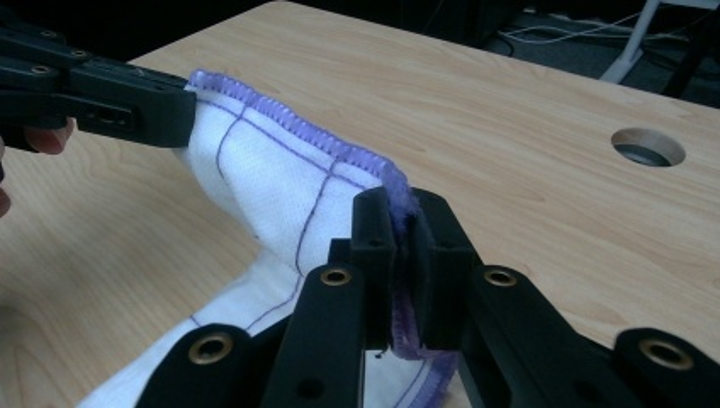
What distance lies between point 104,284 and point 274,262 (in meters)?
0.116

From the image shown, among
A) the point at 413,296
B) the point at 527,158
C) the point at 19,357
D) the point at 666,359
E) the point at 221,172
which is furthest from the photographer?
the point at 527,158

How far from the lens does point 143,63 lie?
0.467m

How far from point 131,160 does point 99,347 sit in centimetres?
17.9

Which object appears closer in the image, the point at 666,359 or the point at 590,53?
the point at 666,359

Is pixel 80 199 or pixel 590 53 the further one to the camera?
pixel 590 53

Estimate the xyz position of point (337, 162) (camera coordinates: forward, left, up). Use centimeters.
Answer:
(10.5, 0.6, 1.2)

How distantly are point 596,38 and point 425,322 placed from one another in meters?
2.101

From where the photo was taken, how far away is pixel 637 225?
0.237 meters

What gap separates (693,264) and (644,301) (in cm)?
4.5

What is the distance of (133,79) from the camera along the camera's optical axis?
13.2cm

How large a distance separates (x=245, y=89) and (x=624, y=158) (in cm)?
28.6

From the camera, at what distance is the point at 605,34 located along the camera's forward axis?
165.5 centimetres

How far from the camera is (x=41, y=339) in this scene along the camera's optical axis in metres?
0.215

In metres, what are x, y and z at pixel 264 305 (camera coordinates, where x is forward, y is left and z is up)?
(0.208, 0.053, -0.057)

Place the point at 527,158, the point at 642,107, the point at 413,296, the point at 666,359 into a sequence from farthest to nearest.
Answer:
the point at 642,107, the point at 527,158, the point at 413,296, the point at 666,359

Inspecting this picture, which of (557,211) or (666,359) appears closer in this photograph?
(666,359)

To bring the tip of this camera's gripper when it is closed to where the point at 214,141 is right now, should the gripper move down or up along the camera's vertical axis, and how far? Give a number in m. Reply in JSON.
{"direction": "up", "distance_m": 0.030}

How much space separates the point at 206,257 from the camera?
0.815ft

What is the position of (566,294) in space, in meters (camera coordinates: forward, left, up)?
(0.209, -0.119, -0.051)

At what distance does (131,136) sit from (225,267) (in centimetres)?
12.5

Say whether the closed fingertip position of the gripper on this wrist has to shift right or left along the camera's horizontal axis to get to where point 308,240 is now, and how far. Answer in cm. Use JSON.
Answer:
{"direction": "left", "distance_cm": 2.4}

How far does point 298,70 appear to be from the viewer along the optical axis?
0.417 m

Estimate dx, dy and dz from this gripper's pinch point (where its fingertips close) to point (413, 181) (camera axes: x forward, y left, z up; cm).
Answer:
(16.9, -3.3, 2.6)

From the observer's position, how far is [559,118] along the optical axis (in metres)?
0.321

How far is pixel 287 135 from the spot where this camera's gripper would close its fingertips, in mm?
45

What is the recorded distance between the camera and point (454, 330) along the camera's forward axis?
0.253 ft
